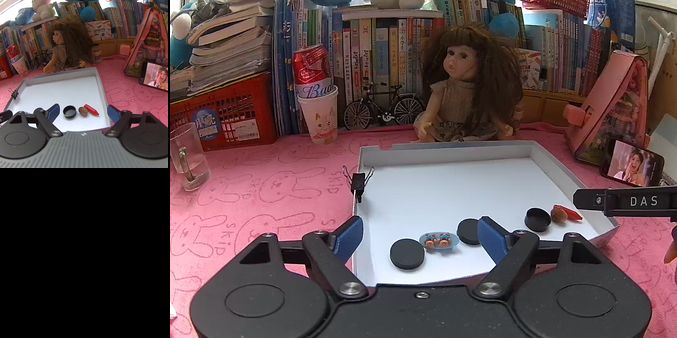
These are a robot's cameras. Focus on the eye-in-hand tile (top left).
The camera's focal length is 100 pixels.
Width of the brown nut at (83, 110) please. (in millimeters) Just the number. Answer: 22
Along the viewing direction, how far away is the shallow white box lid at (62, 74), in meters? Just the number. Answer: 0.347
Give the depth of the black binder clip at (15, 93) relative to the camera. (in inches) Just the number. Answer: 11.0
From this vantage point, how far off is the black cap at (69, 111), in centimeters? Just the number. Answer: 23.3
